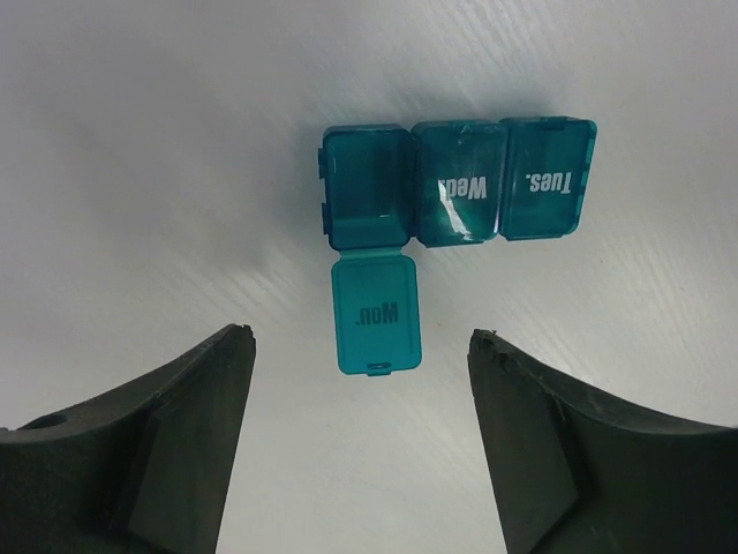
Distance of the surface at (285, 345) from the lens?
Around 18.8 centimeters
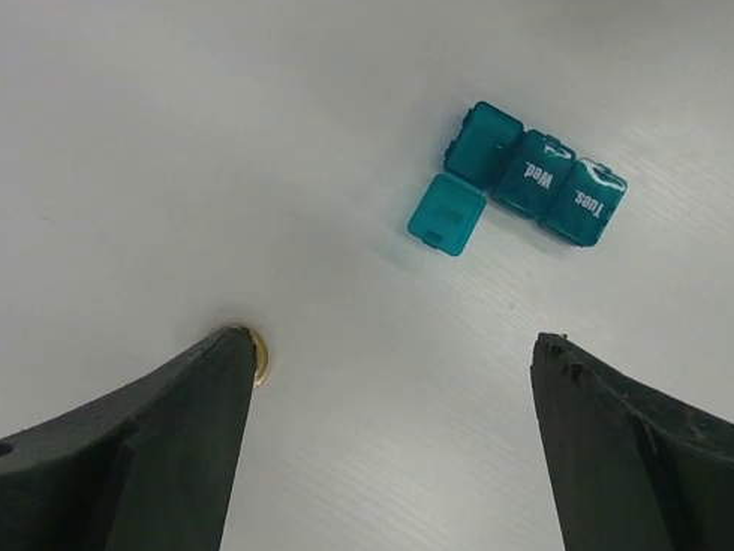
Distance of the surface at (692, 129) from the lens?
Around 30.1 centimeters
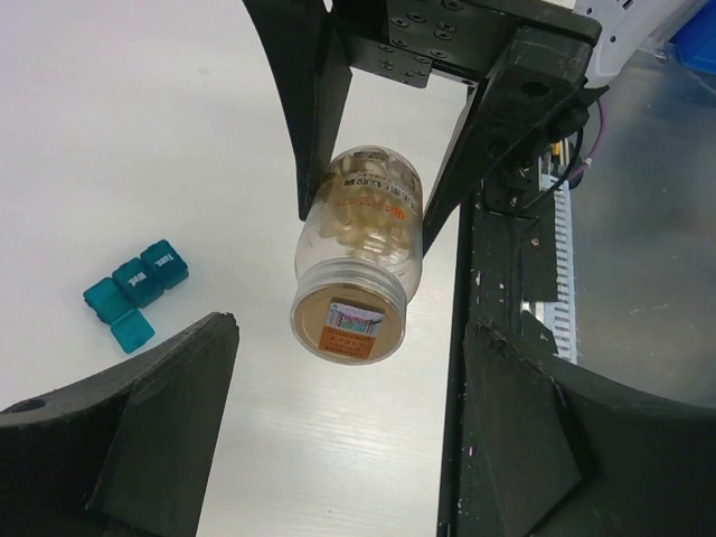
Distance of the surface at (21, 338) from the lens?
Around 38.1 centimeters
